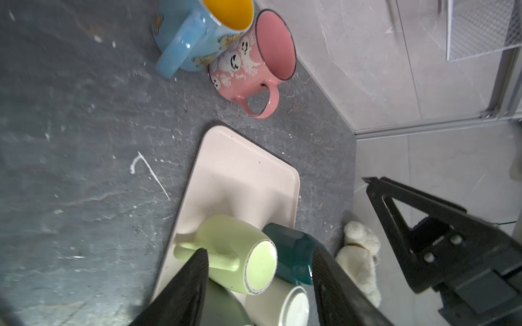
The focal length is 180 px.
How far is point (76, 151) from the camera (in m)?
0.189
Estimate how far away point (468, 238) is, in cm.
12.2
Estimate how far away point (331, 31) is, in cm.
46.0
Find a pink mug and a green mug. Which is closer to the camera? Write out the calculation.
Pink mug: at (258, 61), depth: about 23.3 cm
Green mug: at (242, 250), depth: about 20.9 cm
Comparison: 20.9 < 23.3
Closer to the camera: green mug
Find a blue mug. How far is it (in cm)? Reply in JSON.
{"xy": [196, 27], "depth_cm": 18.0}
